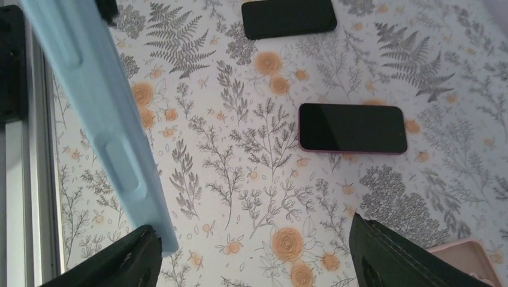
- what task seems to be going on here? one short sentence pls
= the gripper seems to be moving over a patterned surface to handle the small objects on it.
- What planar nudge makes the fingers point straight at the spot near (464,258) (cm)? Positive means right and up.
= [+25.0, -18.7]
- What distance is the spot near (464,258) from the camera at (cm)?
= 31.2
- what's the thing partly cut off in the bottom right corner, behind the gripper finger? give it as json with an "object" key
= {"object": "pink tray or shallow container"}
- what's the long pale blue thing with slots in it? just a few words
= a flat, slotted strip
